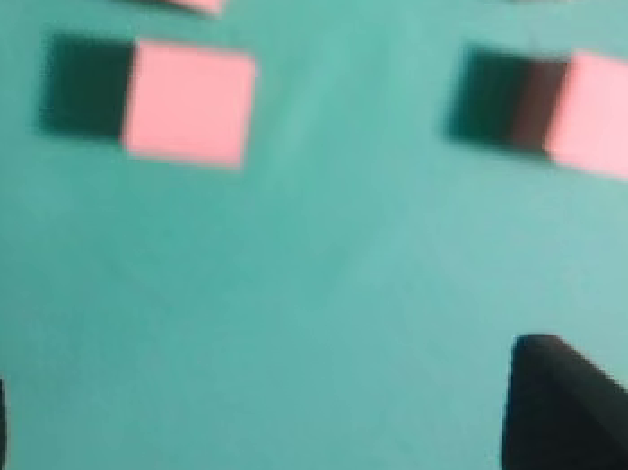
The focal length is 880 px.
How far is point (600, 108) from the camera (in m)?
0.241
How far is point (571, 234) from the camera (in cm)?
27.5
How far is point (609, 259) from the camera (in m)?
0.277
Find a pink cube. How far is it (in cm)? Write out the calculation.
Location: (189, 92)
Edges: (127, 95), (250, 112)
Size in pixels = √((250 − 127)² + (112 − 95)²) = 124 px
Actual size ≈ 3.2 cm
Distance = focal length × actual size / size in pixels = 880 × 3.2 / 124 = 22.7 cm
